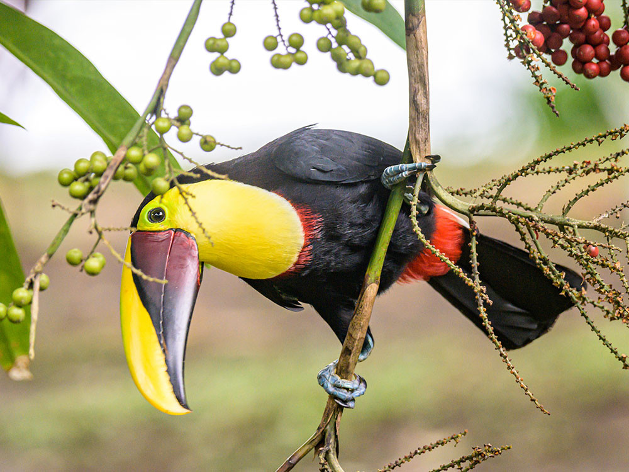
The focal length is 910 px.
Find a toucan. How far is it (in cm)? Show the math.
Pixel: (306, 252)
Endpoints: (126, 258), (576, 274)
Span in the image = √((576 - 126)² + (274 - 258)²) = 450 px
True span ≈ 39.5 cm
Distance = focal length × true span / span in the image = 910 × 39.5 / 450 = 79.9 cm
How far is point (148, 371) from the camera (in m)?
0.689
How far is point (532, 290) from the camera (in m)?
0.872
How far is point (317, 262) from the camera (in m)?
0.804
